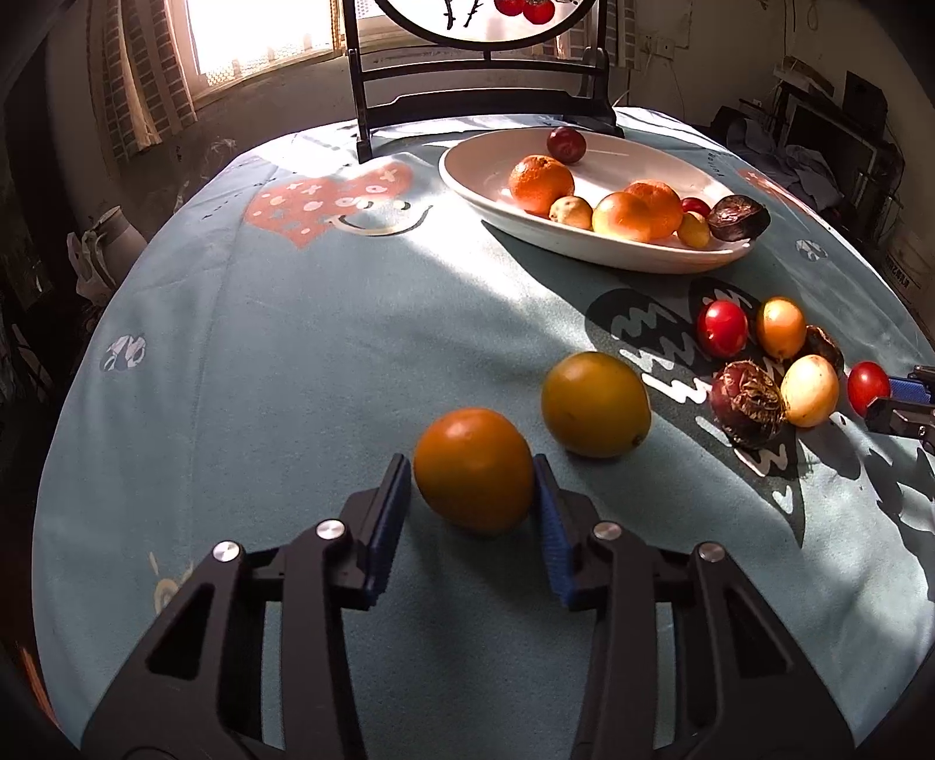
(1) gripper aperture needed for the orange fruit at (472, 463)? No need to be exact.
Solution: Approximately 36 millimetres.
(2) Which is at a greater distance from the camera, the orange fruit at (472, 463) or the small red fruit at (722, 320)?
Solution: The small red fruit.
(3) How far is the black stand at (589, 109) from where the picture was taken? No need to be exact.
Solution: Approximately 416 millimetres.
